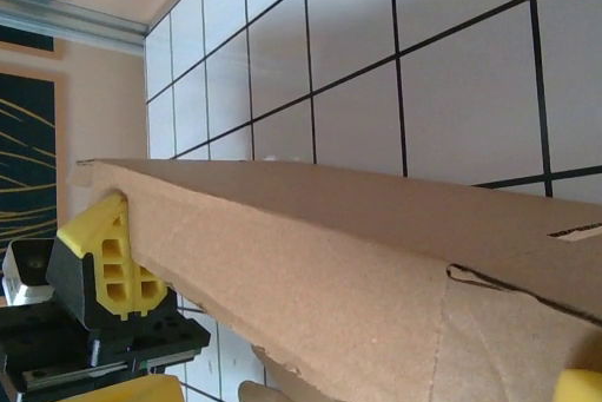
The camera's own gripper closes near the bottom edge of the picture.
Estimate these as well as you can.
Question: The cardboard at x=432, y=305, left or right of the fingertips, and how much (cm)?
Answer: Right 1.6cm

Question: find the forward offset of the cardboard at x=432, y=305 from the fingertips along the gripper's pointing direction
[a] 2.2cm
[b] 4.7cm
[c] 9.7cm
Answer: [a]

